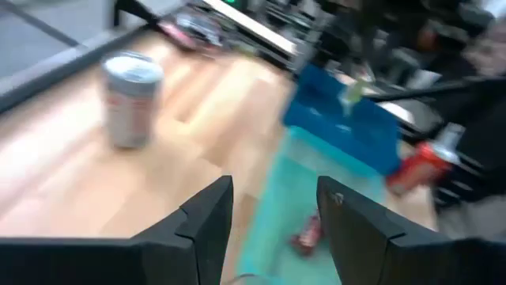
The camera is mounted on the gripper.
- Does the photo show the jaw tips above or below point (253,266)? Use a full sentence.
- In the photo, the jaw tips are above point (253,266).
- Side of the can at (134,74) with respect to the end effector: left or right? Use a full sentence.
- To grasp the can at (134,74), the jaws have to slide left.
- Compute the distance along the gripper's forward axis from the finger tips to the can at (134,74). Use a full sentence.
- The fingertips would come level with the can at (134,74) after a forward move of 20.4 cm.
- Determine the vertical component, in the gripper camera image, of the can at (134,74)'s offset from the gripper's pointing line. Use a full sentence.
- The vertical component of the can at (134,74)'s offset from the gripper axis, in the wrist image, is 3.1 cm up.
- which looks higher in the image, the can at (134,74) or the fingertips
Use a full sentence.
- The can at (134,74) is higher in the image.
